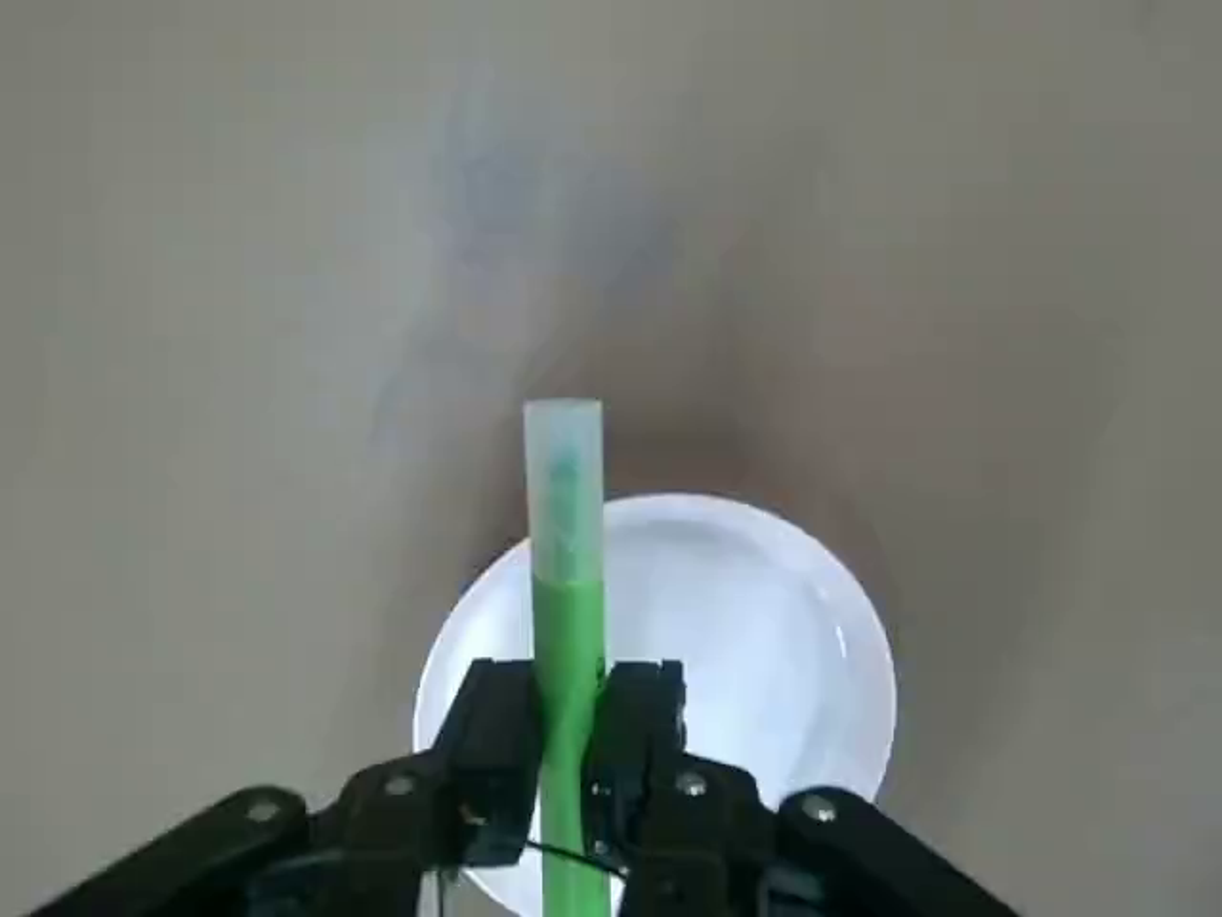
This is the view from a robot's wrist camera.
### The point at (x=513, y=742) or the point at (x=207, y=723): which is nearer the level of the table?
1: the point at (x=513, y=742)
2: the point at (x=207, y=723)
2

